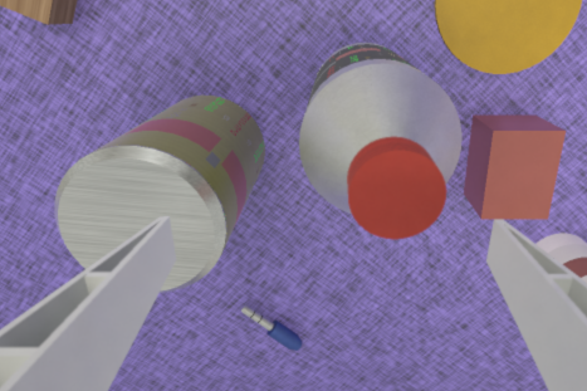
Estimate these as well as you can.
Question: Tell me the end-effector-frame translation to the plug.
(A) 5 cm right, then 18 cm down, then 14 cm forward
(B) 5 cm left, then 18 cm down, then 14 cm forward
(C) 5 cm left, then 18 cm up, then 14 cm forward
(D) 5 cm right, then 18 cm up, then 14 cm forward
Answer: (B)

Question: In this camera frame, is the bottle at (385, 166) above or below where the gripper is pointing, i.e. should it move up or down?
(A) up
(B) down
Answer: (A)

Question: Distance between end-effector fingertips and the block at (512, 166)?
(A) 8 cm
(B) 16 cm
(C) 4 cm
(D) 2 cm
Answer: (B)

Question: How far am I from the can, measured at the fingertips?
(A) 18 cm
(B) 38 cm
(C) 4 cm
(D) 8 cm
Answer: (D)

